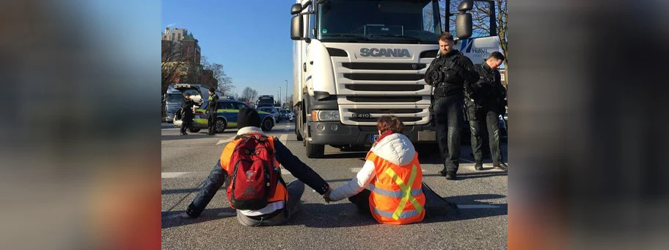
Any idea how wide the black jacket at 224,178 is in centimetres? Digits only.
51

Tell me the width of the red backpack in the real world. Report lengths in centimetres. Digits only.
36

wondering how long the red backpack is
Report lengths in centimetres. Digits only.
53

